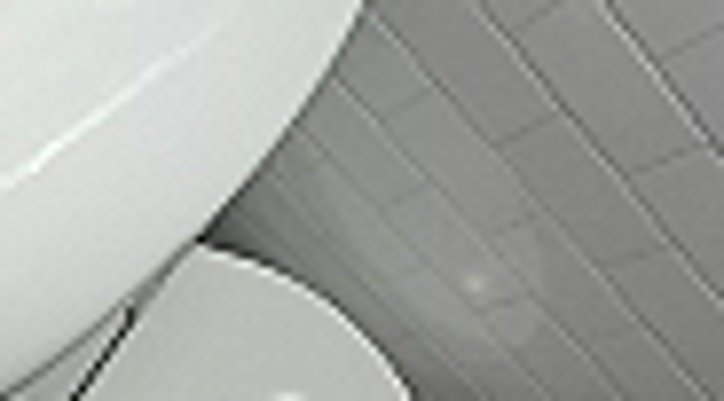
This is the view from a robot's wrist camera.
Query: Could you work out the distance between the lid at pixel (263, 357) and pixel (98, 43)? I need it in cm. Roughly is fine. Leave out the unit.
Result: 46
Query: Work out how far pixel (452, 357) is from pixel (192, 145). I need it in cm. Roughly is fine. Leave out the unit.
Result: 58
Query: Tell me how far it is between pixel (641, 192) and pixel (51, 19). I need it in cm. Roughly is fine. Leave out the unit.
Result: 47
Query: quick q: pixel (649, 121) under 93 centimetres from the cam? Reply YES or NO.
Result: YES
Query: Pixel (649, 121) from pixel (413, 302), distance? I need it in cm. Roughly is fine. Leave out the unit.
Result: 35
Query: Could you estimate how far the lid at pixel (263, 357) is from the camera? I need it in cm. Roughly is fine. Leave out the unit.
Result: 69
